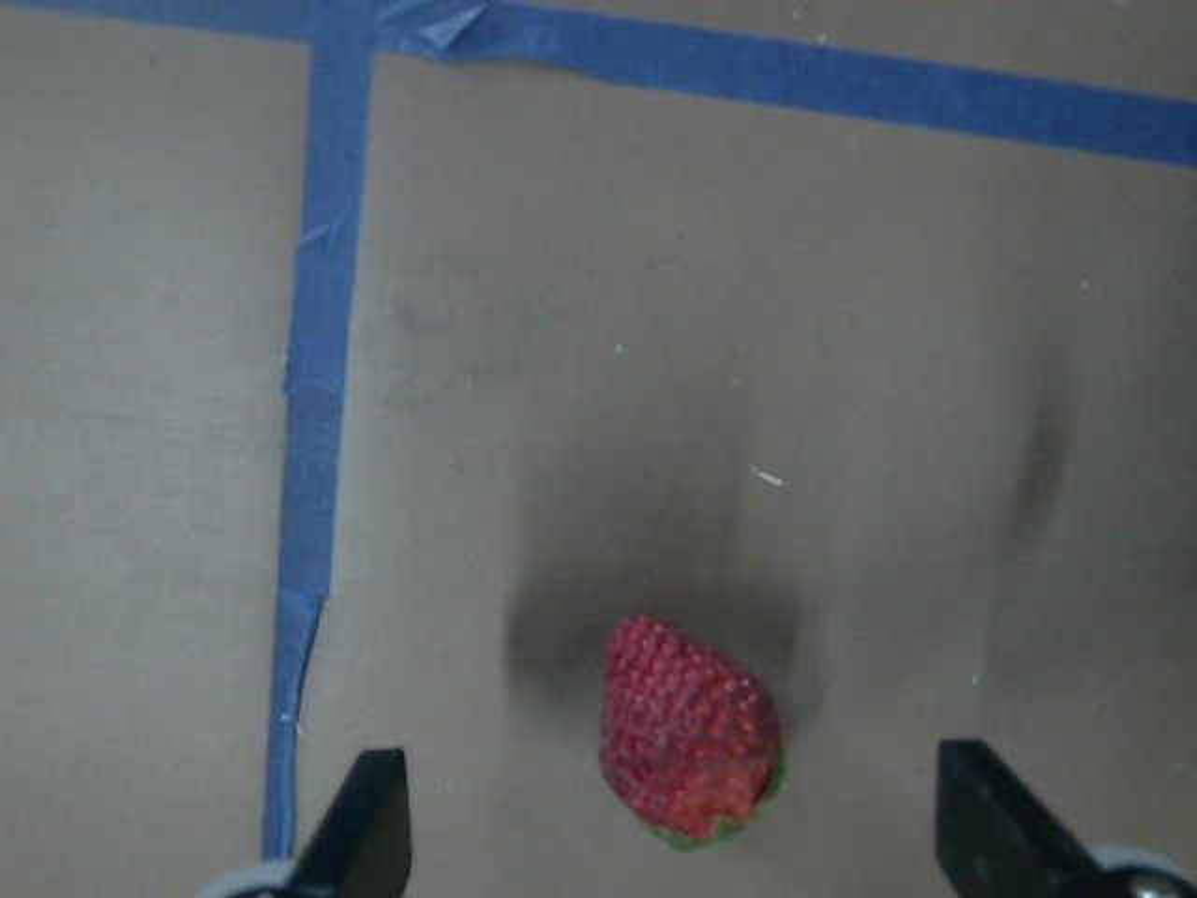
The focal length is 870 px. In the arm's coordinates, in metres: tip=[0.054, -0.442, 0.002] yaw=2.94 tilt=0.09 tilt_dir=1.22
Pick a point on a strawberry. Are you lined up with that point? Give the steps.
Strawberry: at (692, 738)
Going straight down, the gripper lands at: (667, 764)
Error right in the image ≈ 0.004 m
Error up in the image ≈ 0.014 m
Image right, in the arm's axes = (cos(yaw), sin(yaw)) = (cos(2.94), sin(2.94)) = (-0.980, 0.200)
Image up, in the arm's axes = (-sin(yaw), cos(yaw)) = (-0.200, -0.980)
Move = error right × image right + error up × image up = 0.004 × (-0.980, 0.200) + 0.014 × (-0.200, -0.980) = (-0.007, -0.013) m
Goal = tip + move = (0.054, -0.442) + (-0.007, -0.013) = (0.047, -0.455) m
Distance to move = √((-0.007)² + (-0.013)²) = 0.015 m
Lined up (within 0.02 m)? 0.015 < 0.02, so yes
